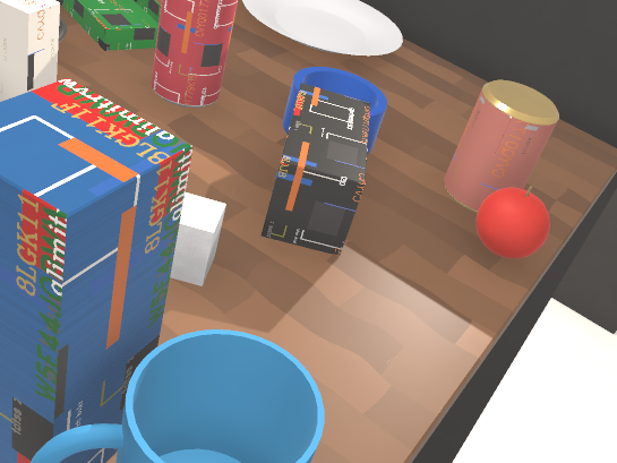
### how far away is the mug at column 206, row 434 from the plate at column 322, row 18
Answer in metres.
0.687 m

### how far away is the point at column 523, row 320 from the box at column 46, row 271
Answer in metres.
0.901 m

### how far away is the point at column 360, row 46 from the point at column 453, row 228
Answer in metres.
0.359 m

### how far away is the point at column 179, row 96 from the point at column 270, row 209
Answer in metres.
0.194 m

### how far away is the point at column 470, row 322 from the point at column 179, row 426
Answer in metres.
0.255 m

### Guess how far the point at column 179, row 426 is from the lens. Answer in metres.
0.388 m

